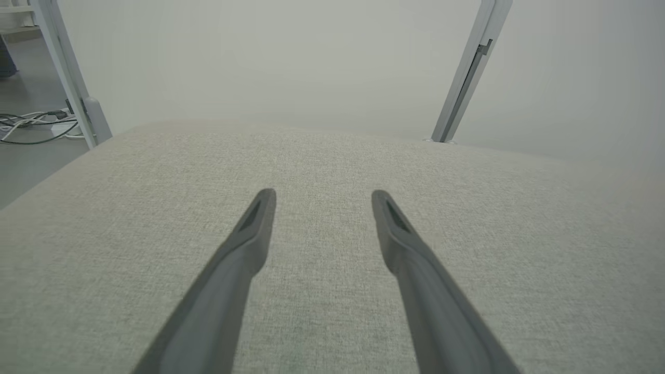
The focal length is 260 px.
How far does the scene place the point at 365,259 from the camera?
0.196m

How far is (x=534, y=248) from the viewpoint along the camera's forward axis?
0.728ft

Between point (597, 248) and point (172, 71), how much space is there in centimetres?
84.6

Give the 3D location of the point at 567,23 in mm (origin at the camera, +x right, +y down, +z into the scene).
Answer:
(518, -346, 541)

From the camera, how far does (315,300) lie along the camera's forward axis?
167 mm

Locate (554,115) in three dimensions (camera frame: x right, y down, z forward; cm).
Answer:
(58.4, -16.9, 66.1)

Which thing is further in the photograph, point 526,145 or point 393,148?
point 526,145

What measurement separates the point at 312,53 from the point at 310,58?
0.036ft

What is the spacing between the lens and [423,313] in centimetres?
6.2

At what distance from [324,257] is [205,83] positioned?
64.1 cm

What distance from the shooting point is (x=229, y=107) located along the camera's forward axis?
691 mm

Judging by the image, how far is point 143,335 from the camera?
14.1 centimetres

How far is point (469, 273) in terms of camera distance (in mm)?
195

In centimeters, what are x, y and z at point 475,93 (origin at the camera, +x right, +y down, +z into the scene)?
(36.4, -22.0, 64.8)

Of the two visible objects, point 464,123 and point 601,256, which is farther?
point 464,123

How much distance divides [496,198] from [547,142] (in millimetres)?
614

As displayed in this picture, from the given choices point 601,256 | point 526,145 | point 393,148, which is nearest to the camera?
point 601,256

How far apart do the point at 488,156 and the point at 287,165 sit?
282 mm

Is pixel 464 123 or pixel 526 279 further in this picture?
pixel 464 123

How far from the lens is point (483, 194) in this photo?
0.281 meters

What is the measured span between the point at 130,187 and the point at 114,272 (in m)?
0.103

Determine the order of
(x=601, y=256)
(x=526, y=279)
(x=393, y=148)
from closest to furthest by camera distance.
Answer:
1. (x=526, y=279)
2. (x=601, y=256)
3. (x=393, y=148)

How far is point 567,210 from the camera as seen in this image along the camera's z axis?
10.71 inches
